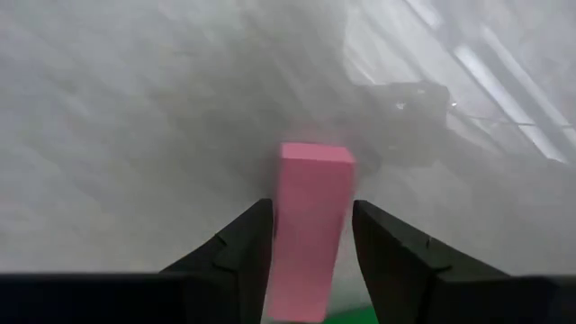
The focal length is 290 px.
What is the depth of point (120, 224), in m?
0.13
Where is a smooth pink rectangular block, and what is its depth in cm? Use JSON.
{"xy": [317, 166], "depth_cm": 9.5}
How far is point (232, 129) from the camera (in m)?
0.11
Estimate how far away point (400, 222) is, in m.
0.09
